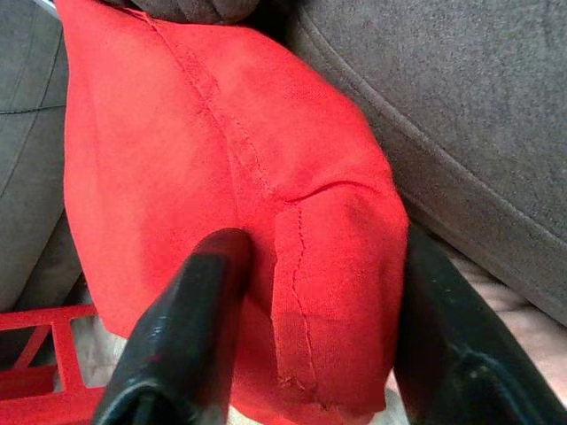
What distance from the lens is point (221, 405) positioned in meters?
0.06

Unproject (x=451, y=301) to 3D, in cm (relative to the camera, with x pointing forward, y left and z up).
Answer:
(6.2, -2.9, -1.6)

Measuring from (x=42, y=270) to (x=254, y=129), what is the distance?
1.01 metres

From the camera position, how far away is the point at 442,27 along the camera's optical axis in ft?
0.37

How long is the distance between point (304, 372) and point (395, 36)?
109 mm

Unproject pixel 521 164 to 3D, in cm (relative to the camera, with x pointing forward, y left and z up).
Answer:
(11.7, -7.9, 1.5)

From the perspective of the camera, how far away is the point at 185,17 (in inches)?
5.89

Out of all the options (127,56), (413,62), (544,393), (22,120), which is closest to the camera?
(544,393)

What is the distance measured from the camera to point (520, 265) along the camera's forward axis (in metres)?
0.15

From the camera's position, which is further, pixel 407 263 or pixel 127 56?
pixel 127 56

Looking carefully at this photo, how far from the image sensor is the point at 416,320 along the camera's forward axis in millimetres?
63

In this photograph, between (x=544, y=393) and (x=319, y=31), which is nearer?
(x=544, y=393)

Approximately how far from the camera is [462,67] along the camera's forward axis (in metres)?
0.11

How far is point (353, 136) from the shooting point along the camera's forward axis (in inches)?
3.78

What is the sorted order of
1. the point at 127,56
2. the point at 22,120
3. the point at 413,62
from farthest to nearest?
1. the point at 22,120
2. the point at 127,56
3. the point at 413,62

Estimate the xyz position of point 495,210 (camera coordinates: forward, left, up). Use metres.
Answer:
(0.137, -0.082, -0.001)

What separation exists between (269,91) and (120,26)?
10.8 centimetres

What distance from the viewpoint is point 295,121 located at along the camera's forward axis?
0.10m

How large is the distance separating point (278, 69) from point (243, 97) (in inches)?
0.63

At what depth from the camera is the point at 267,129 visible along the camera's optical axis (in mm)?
104

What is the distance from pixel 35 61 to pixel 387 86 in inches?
28.27

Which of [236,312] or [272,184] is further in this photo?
[272,184]

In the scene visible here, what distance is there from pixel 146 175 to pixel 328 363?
10.0 centimetres
